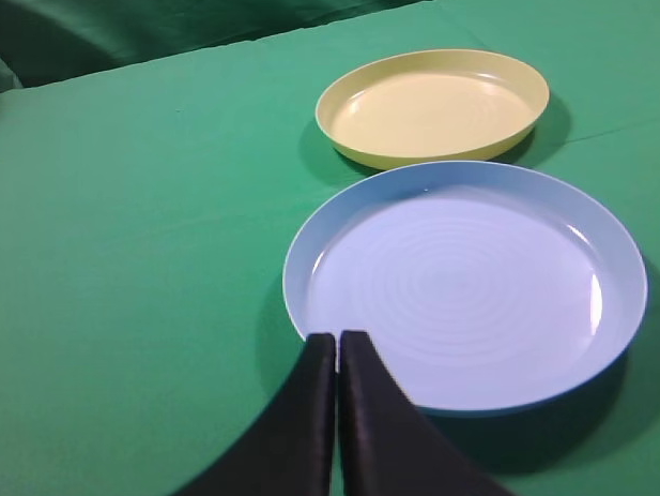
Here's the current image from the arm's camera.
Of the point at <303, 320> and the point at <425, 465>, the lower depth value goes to the point at <425, 465>.
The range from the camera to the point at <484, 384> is twenty-six centimetres.
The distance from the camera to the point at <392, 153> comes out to forty-four centimetres.
